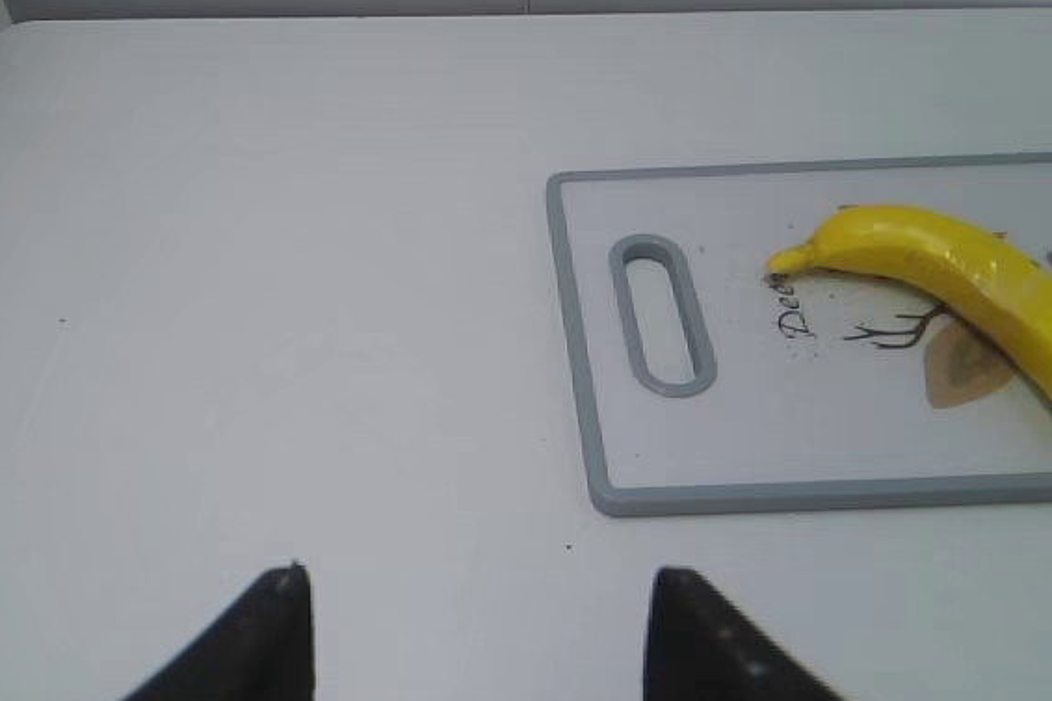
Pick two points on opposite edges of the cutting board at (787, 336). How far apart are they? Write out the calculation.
Physical span ≈ 19.4 cm
Opposite edges: (568, 344), (971, 330)
Span in the image = √((971 − 568)² + (344 − 330)²) = 403 px
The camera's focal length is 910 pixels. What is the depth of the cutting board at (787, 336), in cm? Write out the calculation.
Depth = focal length × physical span ÷ span in the image = 910 × 19.4 ÷ 403 = 43.8 cm
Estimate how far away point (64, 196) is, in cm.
53.1
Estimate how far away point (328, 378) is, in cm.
44.0
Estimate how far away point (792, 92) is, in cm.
58.2
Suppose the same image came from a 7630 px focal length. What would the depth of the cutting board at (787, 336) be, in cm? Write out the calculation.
Depth = focal length × physical span ÷ span in the image = 7630 × 19.4 ÷ 403 = 367.3 cm
